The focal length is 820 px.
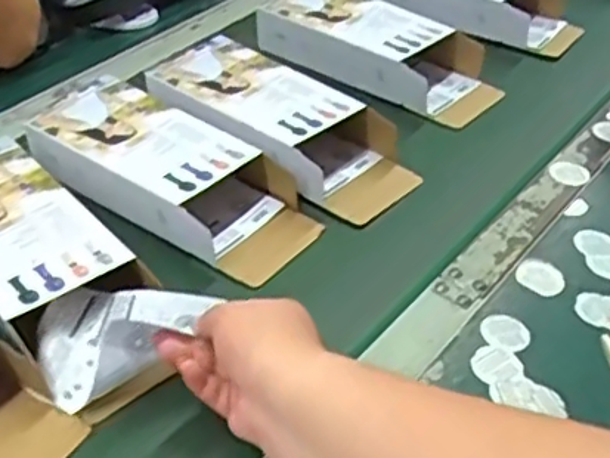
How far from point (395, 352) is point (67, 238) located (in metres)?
0.237

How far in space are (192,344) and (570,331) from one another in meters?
0.264

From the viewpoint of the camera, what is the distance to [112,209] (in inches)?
25.65

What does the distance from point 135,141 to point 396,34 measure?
10.85 inches

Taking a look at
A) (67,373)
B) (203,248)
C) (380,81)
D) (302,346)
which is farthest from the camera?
(380,81)

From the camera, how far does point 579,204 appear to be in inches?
26.30

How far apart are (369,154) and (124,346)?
306 millimetres

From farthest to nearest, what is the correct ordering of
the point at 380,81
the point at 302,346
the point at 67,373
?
1. the point at 380,81
2. the point at 67,373
3. the point at 302,346

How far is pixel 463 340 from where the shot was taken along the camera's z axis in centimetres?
56.1

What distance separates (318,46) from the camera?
0.801 metres

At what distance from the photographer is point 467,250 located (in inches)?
25.00

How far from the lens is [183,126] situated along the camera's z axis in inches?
26.33

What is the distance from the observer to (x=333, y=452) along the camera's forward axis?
1.300 ft

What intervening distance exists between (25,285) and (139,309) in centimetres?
7.5

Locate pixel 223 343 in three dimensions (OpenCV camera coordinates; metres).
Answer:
(-0.045, 0.064, 0.457)

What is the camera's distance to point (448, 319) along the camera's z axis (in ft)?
1.904

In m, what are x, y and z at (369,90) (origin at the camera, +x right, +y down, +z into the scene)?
(0.062, -0.132, 0.791)

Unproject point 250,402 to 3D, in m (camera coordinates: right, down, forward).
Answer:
(-0.029, 0.091, 0.429)

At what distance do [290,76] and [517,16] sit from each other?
0.852 ft

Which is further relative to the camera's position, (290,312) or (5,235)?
(5,235)

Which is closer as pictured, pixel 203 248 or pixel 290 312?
pixel 290 312

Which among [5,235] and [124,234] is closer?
[5,235]

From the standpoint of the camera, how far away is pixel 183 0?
914 millimetres
